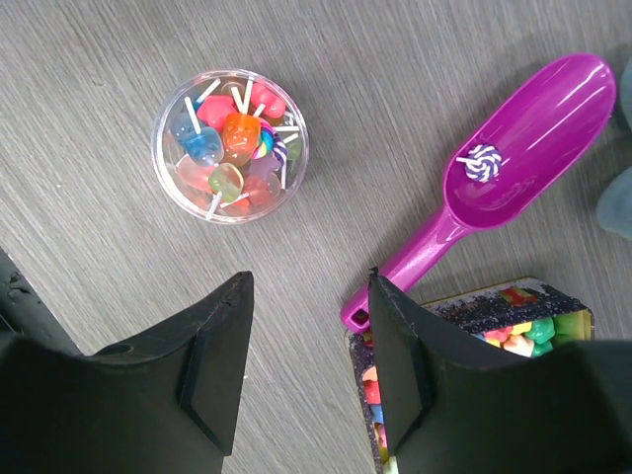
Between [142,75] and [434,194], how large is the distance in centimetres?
21.5

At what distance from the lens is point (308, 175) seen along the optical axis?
27.3 cm

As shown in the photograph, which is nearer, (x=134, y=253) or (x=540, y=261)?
(x=134, y=253)

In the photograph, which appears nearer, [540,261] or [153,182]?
[153,182]

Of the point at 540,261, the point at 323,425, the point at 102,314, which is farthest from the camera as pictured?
the point at 323,425

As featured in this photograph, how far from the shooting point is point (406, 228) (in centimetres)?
29.1

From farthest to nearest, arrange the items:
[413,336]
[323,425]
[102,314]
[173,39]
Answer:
[323,425] > [102,314] > [173,39] > [413,336]

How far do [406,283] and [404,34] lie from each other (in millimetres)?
167

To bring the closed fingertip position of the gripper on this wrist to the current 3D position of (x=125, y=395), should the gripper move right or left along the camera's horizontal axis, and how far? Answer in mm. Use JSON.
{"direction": "left", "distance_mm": 23}

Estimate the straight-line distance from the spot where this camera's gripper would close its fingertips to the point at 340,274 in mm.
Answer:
148

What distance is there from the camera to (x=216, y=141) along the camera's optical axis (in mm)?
217

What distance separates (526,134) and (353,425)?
0.268 m

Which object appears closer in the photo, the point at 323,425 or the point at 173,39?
the point at 173,39

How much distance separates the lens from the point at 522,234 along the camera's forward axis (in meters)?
0.303

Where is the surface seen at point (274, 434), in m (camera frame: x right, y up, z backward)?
(-0.037, -0.170, -0.330)

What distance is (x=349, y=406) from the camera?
330mm

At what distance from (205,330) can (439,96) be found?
9.51 inches

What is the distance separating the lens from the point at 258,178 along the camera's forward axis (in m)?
0.236

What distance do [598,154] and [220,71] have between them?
0.920 feet

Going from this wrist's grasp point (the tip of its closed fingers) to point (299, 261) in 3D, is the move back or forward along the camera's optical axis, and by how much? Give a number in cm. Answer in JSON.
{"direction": "forward", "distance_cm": 14.0}

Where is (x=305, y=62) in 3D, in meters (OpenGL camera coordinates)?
(-0.008, 0.114, -0.252)

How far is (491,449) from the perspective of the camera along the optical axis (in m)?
0.053

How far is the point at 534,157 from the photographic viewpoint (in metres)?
0.252

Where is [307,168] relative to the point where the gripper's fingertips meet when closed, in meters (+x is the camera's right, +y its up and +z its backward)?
(-0.004, 0.066, -0.122)

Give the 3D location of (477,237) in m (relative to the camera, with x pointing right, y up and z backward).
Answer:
(0.124, -0.001, -0.299)

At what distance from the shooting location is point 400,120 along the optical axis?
26.9cm

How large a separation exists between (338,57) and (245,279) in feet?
0.598
